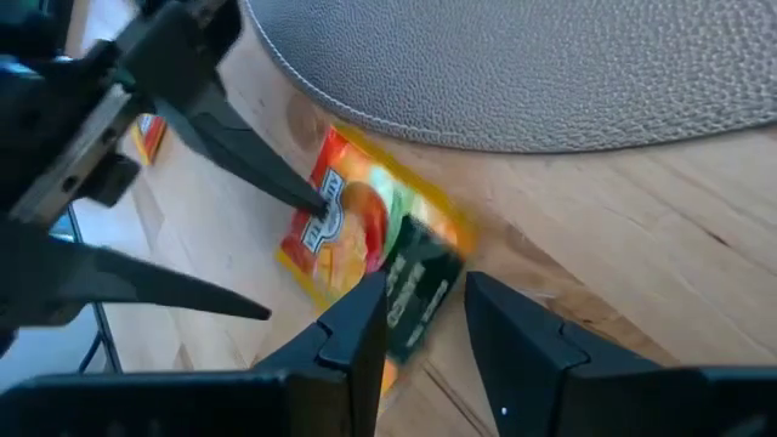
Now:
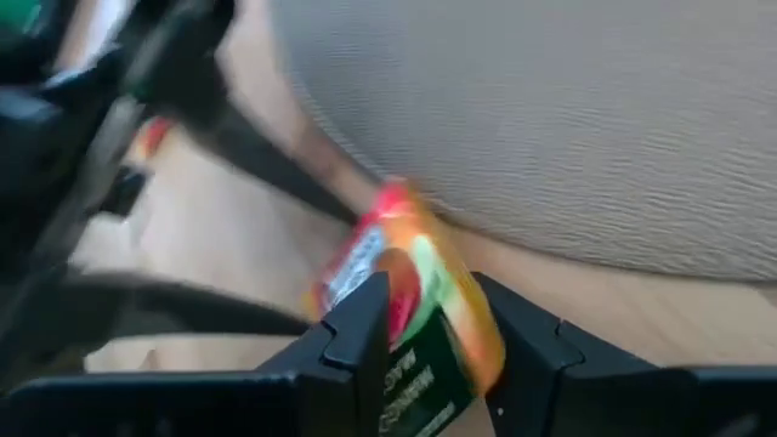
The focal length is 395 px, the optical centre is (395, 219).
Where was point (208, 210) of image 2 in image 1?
[210, 202]
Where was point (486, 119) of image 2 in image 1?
[463, 38]
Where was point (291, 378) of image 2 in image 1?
on the gripper
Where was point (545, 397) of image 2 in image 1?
on the gripper
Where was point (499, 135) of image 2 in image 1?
[479, 50]
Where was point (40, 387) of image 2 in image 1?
on the gripper
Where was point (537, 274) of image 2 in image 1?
[537, 178]
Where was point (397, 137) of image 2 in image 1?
[379, 80]
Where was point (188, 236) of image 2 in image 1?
[196, 231]
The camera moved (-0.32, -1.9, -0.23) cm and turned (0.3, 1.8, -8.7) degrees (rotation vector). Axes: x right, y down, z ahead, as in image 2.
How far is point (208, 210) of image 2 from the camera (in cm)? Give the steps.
In image 1: (210, 202)
Lens distortion: small
Without the rotation = (210, 202) rotated by (-0.3, -1.8, 8.7) degrees = (199, 175)
Parallax in y = 175 - 210 = -35 px
Pixels from centre = 175 - 219 = -44 px
Depth = (focal length * move down - pixels from centre * move ahead) / parallax = (395 * (-1.9) - (-44) * (-0.23)) / (-35) = (-750.5 - 10.12) / (-35) = -760.62 / (-35) = 21.7 cm
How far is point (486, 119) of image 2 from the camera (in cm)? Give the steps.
In image 1: (463, 38)
Lens distortion: small
Without the rotation = (463, 38) rotated by (-0.3, -1.8, 8.7) degrees = (476, 53)
Parallax in y = 53 - 119 = -66 px
Pixels from centre = 53 - 219 = -166 px
Depth = (focal length * move down - pixels from centre * move ahead) / parallax = (395 * (-1.9) - (-166) * (-0.23)) / (-66) = (-750.5 - 38.18) / (-66) = -788.68 / (-66) = 11.9 cm
